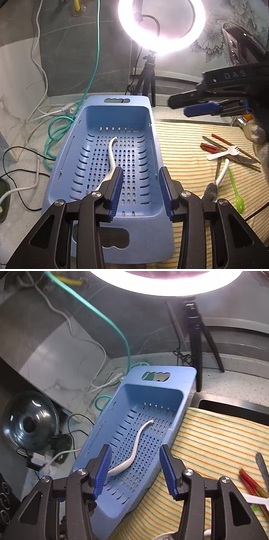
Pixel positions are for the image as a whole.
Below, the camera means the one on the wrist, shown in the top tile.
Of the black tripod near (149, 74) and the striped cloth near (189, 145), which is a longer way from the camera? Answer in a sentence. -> Of the black tripod near (149, 74) and the striped cloth near (189, 145), the more distant from the viewpoint is the black tripod.
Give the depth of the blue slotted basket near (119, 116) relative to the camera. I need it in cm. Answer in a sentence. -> The blue slotted basket near (119, 116) appears at a camera distance of 34.0 centimeters.
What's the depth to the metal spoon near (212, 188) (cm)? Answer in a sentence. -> Along the camera's viewing axis, the metal spoon near (212, 188) is 19.1 centimeters out.
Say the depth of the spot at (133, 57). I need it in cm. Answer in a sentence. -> Along the camera's viewing axis, the spot at (133, 57) is 41.7 centimeters out.
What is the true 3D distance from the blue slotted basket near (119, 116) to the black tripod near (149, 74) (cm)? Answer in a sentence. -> The Euclidean distance from the blue slotted basket near (119, 116) to the black tripod near (149, 74) measures 16.5 centimeters.
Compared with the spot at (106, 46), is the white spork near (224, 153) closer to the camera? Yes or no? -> yes
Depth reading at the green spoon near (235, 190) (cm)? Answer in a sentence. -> Measured from the camera, the green spoon near (235, 190) is 19.6 centimeters away.
